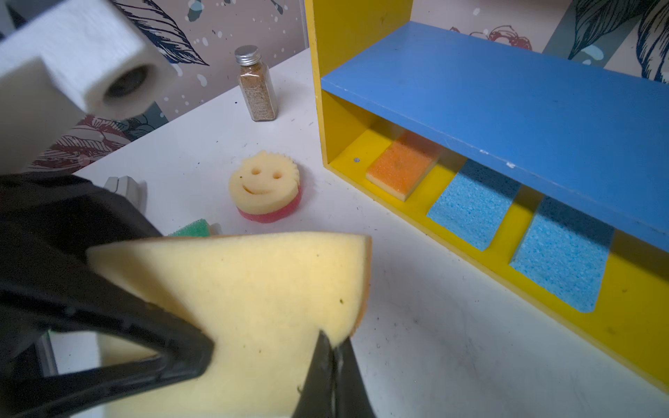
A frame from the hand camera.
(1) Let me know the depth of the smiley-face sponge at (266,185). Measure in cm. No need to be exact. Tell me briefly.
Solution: Estimated at 33 cm.
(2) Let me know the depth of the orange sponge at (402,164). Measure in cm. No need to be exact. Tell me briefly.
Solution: Estimated at 34 cm.
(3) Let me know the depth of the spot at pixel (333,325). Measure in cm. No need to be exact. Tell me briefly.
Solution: Estimated at 9 cm.
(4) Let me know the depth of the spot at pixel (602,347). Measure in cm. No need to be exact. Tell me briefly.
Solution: Estimated at 23 cm.
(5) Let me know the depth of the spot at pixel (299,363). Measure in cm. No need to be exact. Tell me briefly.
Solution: Estimated at 9 cm.
